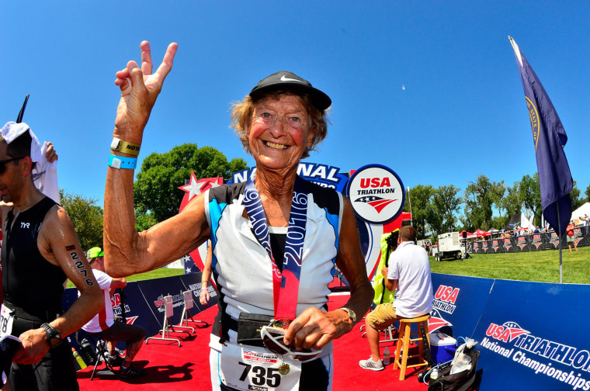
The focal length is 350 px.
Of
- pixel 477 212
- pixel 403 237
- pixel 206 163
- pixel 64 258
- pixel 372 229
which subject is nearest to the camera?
pixel 64 258

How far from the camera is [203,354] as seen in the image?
773 centimetres

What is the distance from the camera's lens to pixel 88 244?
1288 inches

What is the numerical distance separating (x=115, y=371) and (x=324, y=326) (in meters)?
6.23

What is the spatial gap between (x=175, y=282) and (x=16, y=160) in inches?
360

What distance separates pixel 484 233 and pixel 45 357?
5993cm

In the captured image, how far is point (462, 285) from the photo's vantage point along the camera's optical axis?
6715 millimetres

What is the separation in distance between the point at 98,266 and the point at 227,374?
5473mm

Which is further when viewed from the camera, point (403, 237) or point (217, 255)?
point (403, 237)

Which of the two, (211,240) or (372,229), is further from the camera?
(372,229)

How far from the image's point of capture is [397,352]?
253 inches

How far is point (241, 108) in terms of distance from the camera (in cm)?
211

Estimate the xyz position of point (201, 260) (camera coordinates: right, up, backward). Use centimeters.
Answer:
(-397, -275, -1505)

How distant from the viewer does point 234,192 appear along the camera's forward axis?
1832 millimetres

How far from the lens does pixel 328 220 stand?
6.18 ft

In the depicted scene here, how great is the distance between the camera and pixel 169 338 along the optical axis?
8570 millimetres

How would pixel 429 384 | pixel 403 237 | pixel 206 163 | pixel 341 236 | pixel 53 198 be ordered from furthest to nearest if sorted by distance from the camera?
pixel 206 163 > pixel 403 237 > pixel 429 384 > pixel 53 198 > pixel 341 236

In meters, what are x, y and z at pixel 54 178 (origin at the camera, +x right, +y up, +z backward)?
(-2.20, 0.15, -3.24)

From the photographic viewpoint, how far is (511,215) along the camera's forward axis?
218 feet

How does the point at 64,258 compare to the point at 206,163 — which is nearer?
the point at 64,258

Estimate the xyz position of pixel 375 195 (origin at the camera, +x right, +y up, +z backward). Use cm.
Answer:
(232, 1, -1023)

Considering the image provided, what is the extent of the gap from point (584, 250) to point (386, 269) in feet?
75.9

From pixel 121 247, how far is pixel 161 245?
0.20m
